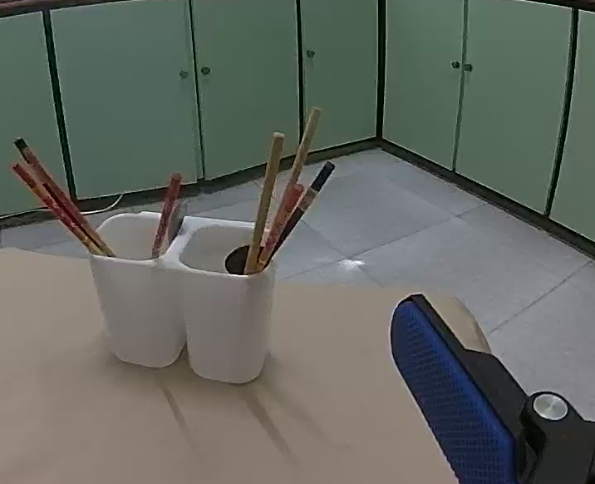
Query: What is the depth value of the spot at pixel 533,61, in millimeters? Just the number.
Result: 1478
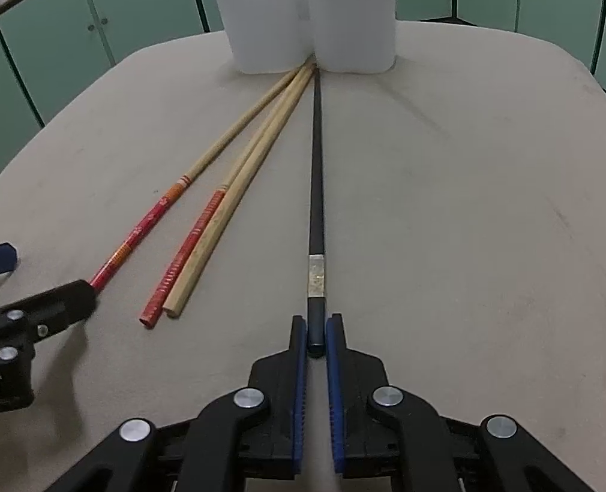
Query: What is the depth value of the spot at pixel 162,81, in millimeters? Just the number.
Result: 328
